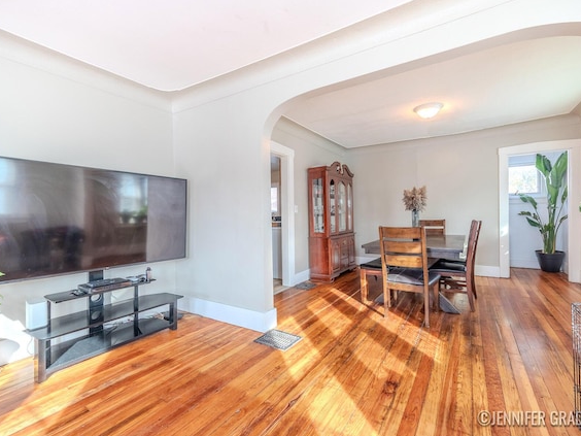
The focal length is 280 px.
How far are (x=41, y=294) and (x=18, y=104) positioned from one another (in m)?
1.51

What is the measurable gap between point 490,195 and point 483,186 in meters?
0.19

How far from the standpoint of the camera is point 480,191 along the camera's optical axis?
4827 mm

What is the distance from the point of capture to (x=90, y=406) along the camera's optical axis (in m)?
1.72

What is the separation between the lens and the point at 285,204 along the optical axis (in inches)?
173

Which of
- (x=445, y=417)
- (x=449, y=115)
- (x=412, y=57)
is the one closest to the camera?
(x=445, y=417)

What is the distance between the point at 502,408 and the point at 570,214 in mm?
4008

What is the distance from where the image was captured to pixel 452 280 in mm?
3607

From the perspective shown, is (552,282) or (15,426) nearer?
(15,426)

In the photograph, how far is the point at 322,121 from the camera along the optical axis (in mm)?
4140

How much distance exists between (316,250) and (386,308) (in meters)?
1.90

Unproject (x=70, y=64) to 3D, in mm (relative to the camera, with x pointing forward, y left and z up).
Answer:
(2501, 1886, 1321)

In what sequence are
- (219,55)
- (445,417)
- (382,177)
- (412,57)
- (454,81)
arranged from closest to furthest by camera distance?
(445,417)
(412,57)
(219,55)
(454,81)
(382,177)

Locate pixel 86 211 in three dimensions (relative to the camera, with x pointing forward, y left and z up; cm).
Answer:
(237, 166, 5)

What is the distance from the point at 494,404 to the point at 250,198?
7.65ft

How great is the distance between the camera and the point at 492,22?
170 centimetres

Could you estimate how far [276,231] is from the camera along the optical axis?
4.82 meters

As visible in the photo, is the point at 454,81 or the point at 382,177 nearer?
the point at 454,81

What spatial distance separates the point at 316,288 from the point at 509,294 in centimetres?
256

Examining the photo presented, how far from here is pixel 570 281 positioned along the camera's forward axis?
412cm

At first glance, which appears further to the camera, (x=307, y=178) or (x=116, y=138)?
(x=307, y=178)

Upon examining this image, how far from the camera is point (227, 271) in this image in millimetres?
2996

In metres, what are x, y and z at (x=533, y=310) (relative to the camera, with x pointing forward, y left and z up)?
(3.05, -2.66, -1.01)
